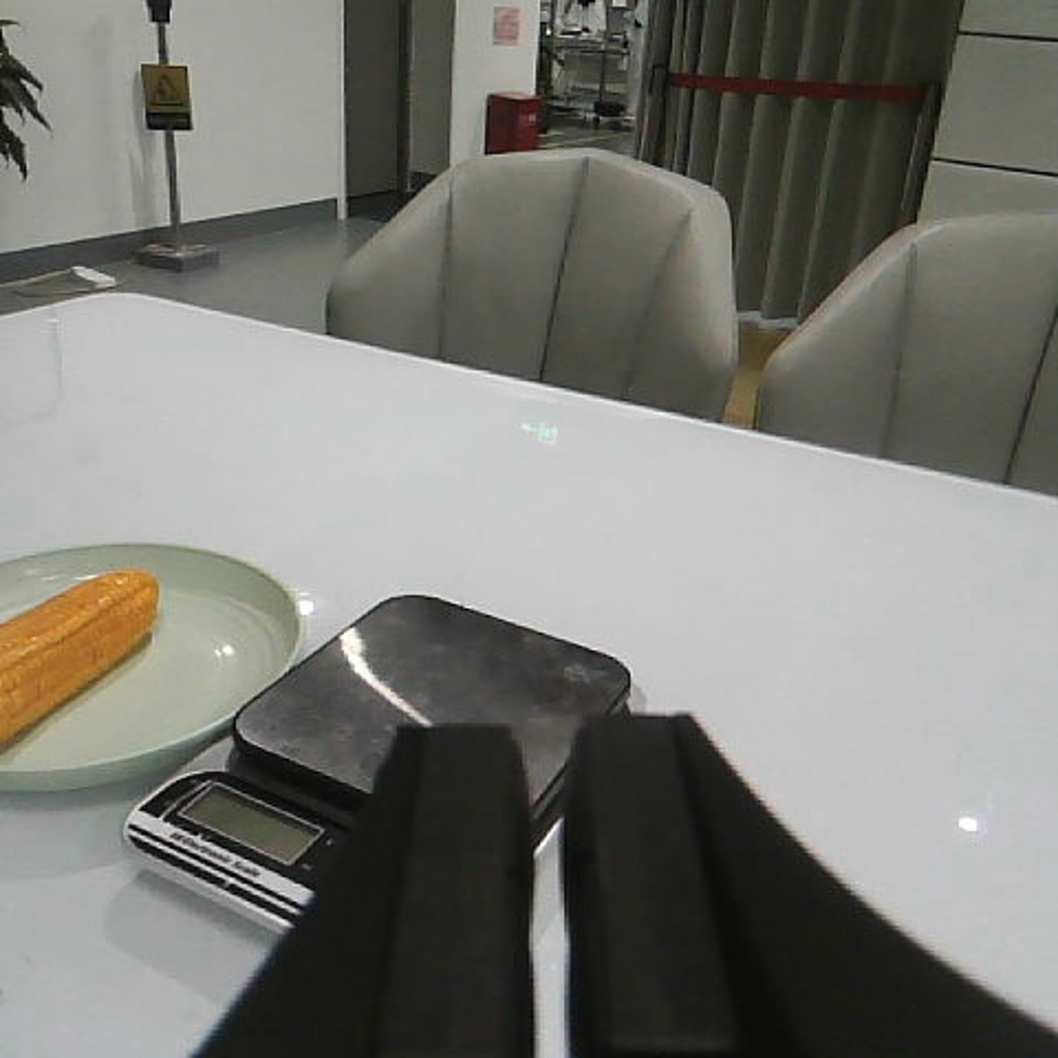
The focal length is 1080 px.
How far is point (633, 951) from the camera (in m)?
0.079
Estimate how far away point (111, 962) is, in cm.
38.6
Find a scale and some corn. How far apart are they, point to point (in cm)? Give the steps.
Scale: pixel (430, 688), depth ≈ 48.2 cm
Corn: pixel (38, 657), depth ≈ 48.2 cm
Difference across the image ≈ 17.3 cm
Depth difference = 48.2 - 48.2 = 0.0 cm
Distance = √(difference across the image² + depth difference²) = √(17.3² + 0.0²) = 17.3 cm
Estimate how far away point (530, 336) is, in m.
1.307
